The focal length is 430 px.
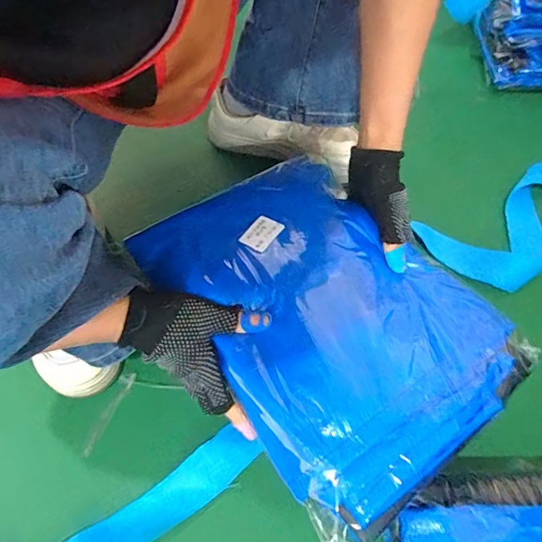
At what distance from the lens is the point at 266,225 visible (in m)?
0.428

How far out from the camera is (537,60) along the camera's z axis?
66.0 cm

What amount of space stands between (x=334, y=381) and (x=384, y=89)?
0.267 meters

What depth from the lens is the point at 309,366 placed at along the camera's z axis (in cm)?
35.6

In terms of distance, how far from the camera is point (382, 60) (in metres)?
0.385

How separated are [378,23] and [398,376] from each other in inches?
11.79

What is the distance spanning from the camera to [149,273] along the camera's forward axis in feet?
1.336

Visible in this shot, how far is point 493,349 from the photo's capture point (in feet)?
1.234

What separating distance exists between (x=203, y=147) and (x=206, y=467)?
46.3 cm

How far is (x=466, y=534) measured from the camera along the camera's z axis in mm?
355

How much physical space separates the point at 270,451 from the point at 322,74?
41.9 cm

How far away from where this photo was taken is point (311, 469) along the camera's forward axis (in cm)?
32.8

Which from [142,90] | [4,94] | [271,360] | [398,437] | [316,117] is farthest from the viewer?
[316,117]

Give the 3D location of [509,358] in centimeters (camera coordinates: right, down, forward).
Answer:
(21.2, 7.8, 37.4)

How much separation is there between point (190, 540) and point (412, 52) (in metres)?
0.494

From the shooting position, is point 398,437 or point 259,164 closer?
point 398,437

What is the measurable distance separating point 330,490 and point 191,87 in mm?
366

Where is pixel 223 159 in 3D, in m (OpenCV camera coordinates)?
(-0.072, -0.172, 0.671)

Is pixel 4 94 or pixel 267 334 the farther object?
pixel 267 334

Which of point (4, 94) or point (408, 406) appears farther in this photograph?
point (408, 406)

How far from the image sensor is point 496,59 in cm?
69.2

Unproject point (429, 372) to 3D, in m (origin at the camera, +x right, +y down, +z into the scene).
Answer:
(0.133, 0.086, 0.355)

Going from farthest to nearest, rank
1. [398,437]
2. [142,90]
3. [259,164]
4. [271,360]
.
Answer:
1. [259,164]
2. [142,90]
3. [271,360]
4. [398,437]
